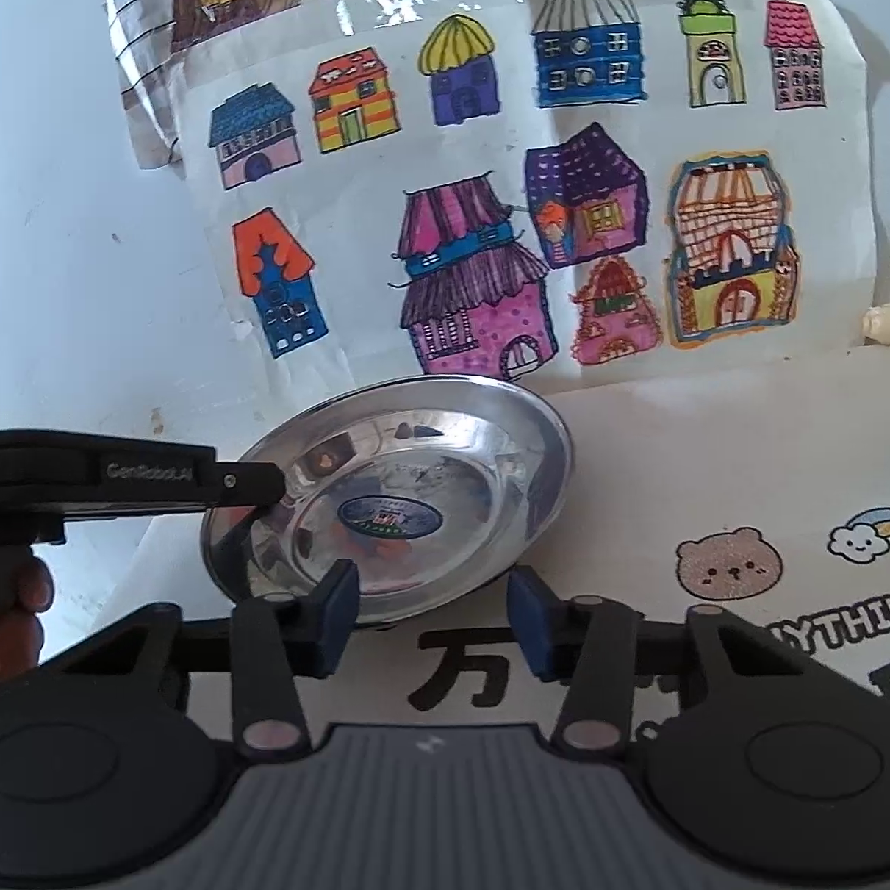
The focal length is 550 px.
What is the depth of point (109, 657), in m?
0.071
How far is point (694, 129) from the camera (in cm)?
21.1
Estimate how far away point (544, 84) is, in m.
0.207
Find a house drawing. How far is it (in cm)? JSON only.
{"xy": [586, 39], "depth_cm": 19.5}
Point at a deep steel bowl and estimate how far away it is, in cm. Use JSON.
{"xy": [427, 480], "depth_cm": 24.0}
